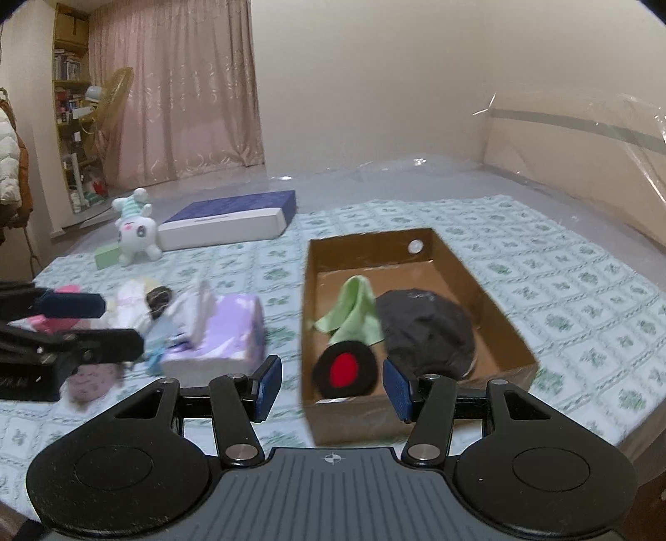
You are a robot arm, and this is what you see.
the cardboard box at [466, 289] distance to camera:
399 mm
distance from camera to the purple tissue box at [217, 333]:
310 mm
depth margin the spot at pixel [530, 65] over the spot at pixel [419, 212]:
218 mm
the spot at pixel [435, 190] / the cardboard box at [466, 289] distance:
723 mm
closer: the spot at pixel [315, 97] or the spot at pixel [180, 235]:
The spot at pixel [180, 235]
